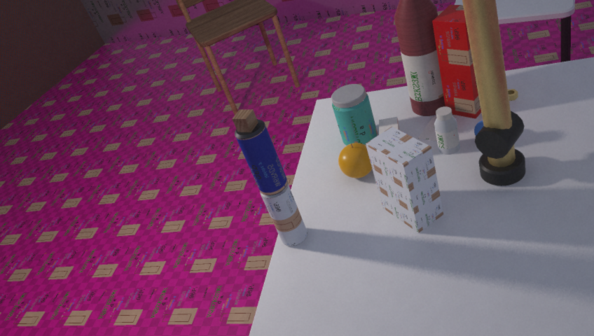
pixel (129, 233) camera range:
8 ft
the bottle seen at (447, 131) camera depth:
3 ft
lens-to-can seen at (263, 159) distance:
3 ft
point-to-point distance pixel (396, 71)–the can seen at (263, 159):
7 ft
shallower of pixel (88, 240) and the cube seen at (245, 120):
The cube seen at (245, 120)
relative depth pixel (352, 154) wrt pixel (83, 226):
-5 ft
